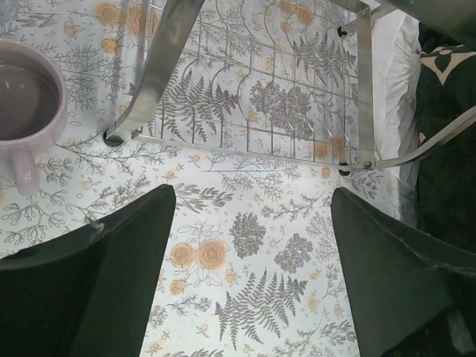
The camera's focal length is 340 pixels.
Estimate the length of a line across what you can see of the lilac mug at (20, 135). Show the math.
True span ≈ 12.6 cm
Edge pixels: (20, 43), (20, 192)
Span in pixels = 192 - 43 = 149 px
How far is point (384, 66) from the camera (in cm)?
68.7
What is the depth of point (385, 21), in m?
0.709
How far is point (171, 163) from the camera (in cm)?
43.3
